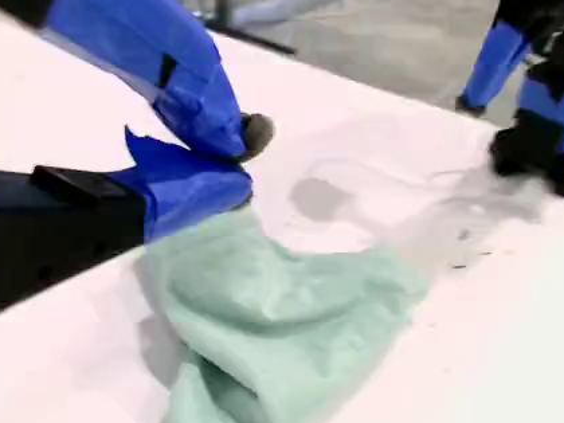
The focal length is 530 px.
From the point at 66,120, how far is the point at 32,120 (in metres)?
0.021

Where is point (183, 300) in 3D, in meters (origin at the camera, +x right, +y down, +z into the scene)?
(-0.037, 0.033, 0.198)

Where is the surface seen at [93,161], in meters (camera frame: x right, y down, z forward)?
(-0.104, -0.028, 0.292)

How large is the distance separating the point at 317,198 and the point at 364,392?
0.348ft

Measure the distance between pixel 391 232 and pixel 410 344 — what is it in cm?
6.1

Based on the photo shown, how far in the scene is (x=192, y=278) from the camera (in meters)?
0.198

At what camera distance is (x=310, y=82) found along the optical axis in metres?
0.353

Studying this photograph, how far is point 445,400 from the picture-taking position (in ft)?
0.624

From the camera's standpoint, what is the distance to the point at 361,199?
0.878 ft

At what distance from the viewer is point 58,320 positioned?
0.698ft

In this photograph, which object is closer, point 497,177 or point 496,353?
point 496,353

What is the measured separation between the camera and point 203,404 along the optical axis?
177 mm

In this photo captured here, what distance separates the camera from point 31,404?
187 millimetres

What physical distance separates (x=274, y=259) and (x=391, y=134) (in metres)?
0.133

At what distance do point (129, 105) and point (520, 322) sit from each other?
10.06 inches

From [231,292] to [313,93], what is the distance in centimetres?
18.8

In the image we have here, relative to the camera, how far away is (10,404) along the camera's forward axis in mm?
186

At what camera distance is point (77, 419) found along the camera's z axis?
182 mm

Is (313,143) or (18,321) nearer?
(18,321)

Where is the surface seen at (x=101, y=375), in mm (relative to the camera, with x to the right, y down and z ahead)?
(-66, 60, 195)
